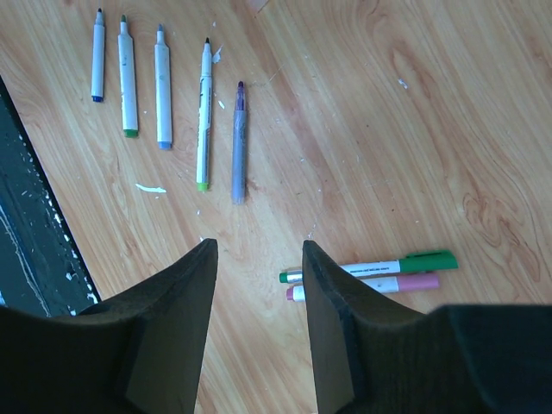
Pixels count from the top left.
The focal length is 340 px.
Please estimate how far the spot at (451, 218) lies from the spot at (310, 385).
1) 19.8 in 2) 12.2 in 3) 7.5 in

3

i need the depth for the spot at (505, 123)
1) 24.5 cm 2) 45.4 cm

1

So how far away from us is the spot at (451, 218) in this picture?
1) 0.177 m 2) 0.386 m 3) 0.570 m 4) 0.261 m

4

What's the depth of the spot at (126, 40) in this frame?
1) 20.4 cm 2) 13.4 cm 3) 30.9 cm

3

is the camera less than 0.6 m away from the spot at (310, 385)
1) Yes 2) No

1

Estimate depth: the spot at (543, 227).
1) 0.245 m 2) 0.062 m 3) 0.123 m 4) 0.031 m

1

